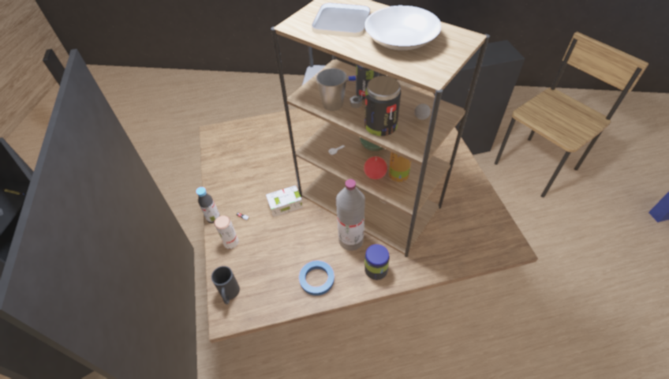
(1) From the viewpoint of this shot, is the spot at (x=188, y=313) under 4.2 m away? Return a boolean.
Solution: True
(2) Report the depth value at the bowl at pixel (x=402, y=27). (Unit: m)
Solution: 1.00 m.
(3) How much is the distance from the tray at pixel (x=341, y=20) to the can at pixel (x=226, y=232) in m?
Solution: 0.75 m.
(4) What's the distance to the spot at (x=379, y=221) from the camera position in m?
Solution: 1.46 m.
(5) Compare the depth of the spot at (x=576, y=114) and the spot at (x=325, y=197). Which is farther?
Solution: The spot at (x=576, y=114).
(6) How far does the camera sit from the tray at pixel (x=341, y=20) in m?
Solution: 1.04 m.
